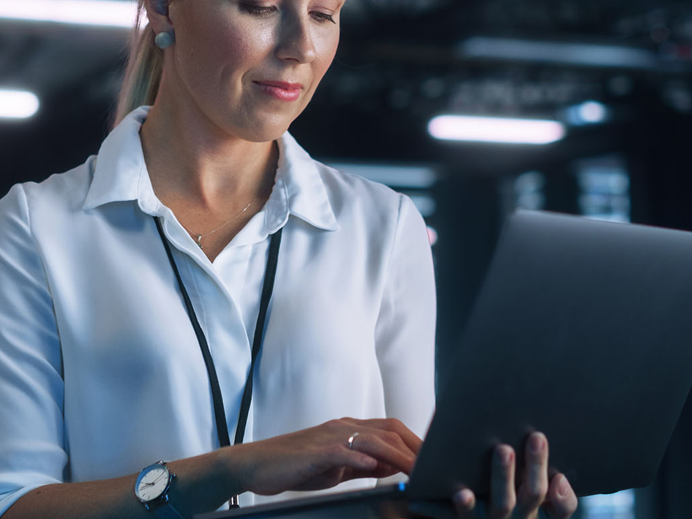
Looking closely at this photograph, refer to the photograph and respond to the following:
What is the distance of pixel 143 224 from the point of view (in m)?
1.31

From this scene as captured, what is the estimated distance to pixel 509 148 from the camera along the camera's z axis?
24.9 ft

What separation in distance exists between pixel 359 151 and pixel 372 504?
7.18 m

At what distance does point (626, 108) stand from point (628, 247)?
628 centimetres

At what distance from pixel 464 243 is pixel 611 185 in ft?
2.78

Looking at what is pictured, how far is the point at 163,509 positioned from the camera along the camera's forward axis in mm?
1147

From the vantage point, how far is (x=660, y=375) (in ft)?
3.96

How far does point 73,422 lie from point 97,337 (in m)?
0.08

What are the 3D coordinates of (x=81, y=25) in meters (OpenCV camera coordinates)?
(-2.19, -1.94, 12.16)

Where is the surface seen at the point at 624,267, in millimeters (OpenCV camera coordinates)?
(219, 7, 1138)

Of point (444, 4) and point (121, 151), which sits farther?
point (444, 4)

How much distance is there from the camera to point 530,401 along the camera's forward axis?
3.68ft

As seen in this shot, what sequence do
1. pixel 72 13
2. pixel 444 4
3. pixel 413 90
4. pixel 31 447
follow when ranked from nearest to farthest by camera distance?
pixel 31 447, pixel 72 13, pixel 444 4, pixel 413 90

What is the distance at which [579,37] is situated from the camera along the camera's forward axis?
16.4 m

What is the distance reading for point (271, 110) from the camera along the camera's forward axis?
1.28 m

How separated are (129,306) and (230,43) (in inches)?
9.5

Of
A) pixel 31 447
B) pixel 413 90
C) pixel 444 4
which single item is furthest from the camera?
pixel 413 90

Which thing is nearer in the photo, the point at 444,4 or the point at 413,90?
the point at 444,4

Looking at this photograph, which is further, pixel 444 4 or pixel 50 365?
pixel 444 4

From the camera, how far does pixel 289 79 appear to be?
4.18ft

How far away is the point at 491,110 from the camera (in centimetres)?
2079

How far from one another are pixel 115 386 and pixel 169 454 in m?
0.07

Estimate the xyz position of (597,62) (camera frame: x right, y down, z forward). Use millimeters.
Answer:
(2750, -2155, 15818)
